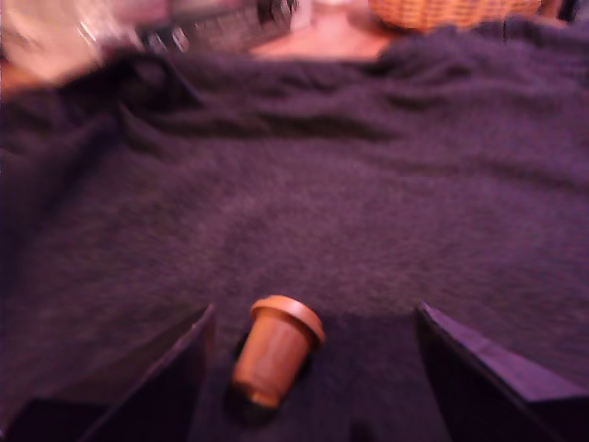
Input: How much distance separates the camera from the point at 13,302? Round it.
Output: Approx. 7 in
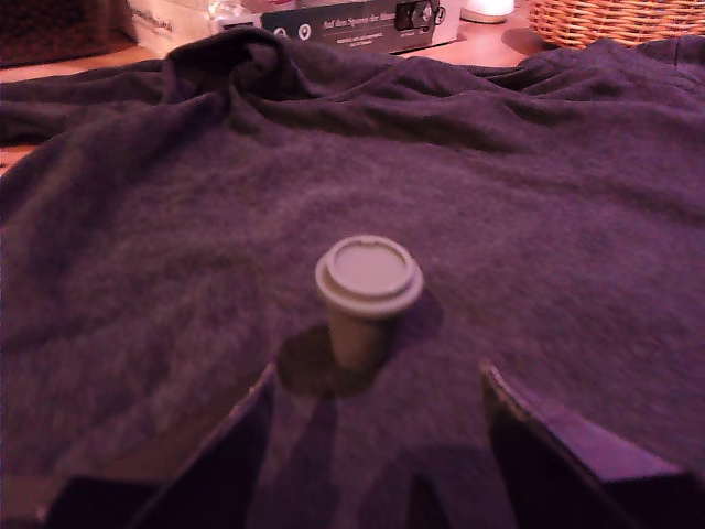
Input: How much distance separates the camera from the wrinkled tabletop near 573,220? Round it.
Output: Approx. 11 in
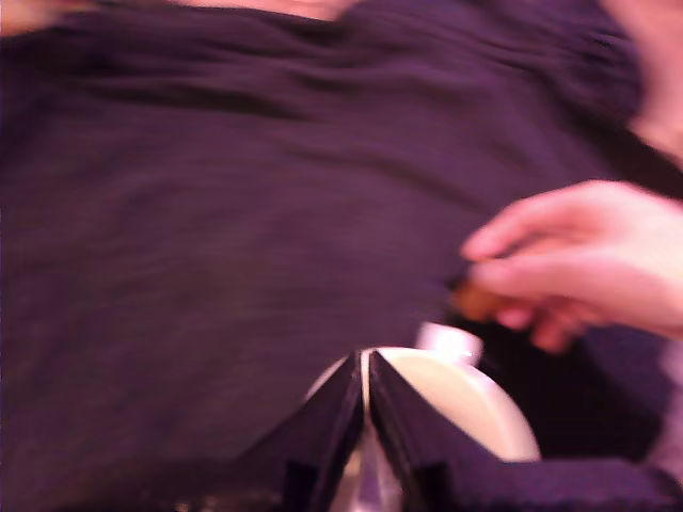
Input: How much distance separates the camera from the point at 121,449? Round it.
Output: Approx. 9 in
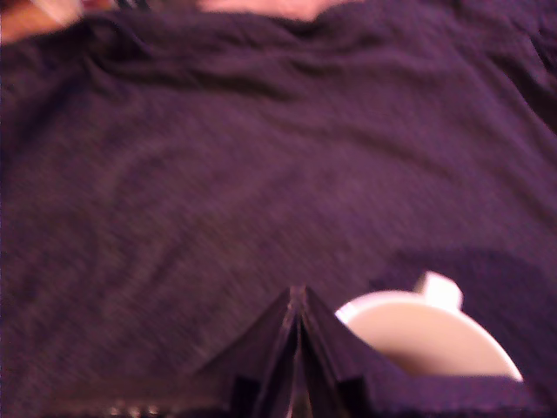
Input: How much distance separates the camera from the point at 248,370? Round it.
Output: Approx. 3 in
